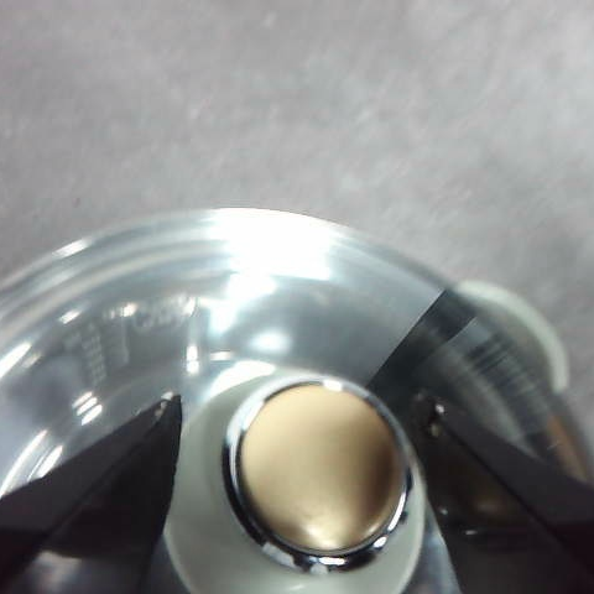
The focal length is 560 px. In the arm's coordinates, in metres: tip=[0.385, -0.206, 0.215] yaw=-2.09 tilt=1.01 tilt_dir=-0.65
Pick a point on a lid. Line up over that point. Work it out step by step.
Lid: at (140, 323)
Going straight down, the gripper lands at: (293, 422)
Error right in the picture ≈ -0.049 m
Error up in the picture ≈ 0.068 m
Picture right, in the arm's axes = (cos(yaw), sin(yaw)) = (cos(-2.09), sin(-2.09)) = (-0.496, -0.868)
Picture up, in the arm's axes = (-sin(yaw), cos(yaw)) = (0.868, -0.496)
Move = error right × picture right + error up × picture up = -0.049 × (-0.496, -0.868) + 0.068 × (0.868, -0.496) = (0.083, 0.009) m
New position = tip + move = (0.385, -0.206) + (0.083, 0.009) = (0.468, -0.197) m
Distance to move = √(0.083² + 0.009²) = 0.083 m
Lined up before the move (within 0.02 m)? 0.083 ≥ 0.02, so no
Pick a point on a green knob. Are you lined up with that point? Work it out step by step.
Green knob: at (319, 465)
Going straight down, the gripper lands at: (293, 422)
Error right in the picture ≈ 0.007 m
Error up in the picture ≈ -0.010 m
Picture right, in the arm's axes = (cos(yaw), sin(yaw)) = (cos(-2.09), sin(-2.09)) = (-0.496, -0.868)
Picture up, in the arm's axes = (-sin(yaw), cos(yaw)) = (0.868, -0.496)
Move = error right × picture right + error up × picture up = 0.007 × (-0.496, -0.868) + (-0.010) × (0.868, -0.496) = (-0.012, -0.001) m
New position = tip + move = (0.385, -0.206) + (-0.012, -0.001) = (0.373, -0.207) m
Distance to move = √((-0.012)² + (-0.001)²) = 0.012 m
Lined up (within 0.02 m)? 0.012 < 0.02, so yes
